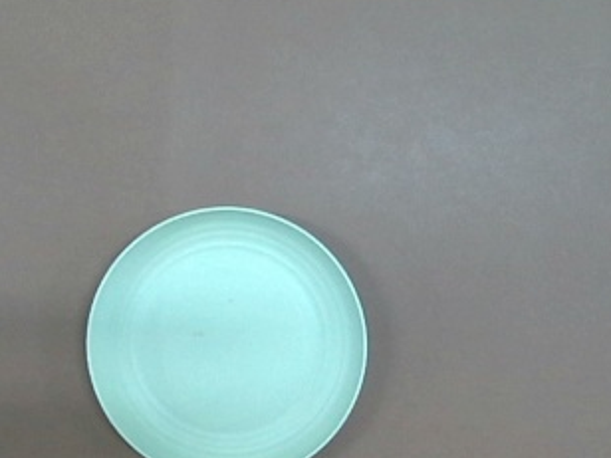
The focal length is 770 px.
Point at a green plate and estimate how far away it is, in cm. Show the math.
Position in the image: (227, 330)
Edges: (88, 345), (366, 345)
Apparent span = 366 - 88 = 278 px
Real span ~ 22.3 cm
Depth = focal length * real span / apparent span = 770 * 22.3 / 278 = 61.8 cm
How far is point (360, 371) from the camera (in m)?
0.61
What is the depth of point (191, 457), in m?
0.63
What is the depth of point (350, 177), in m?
0.61
